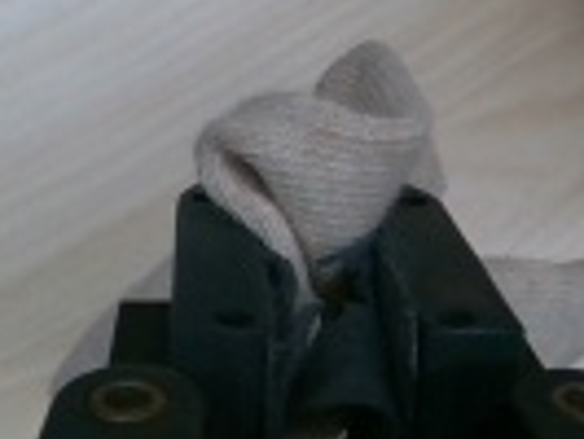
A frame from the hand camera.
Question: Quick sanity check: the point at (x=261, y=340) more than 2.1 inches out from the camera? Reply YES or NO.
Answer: YES

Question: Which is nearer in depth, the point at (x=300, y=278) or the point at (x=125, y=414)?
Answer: the point at (x=125, y=414)

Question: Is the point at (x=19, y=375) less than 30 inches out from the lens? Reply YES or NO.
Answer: YES

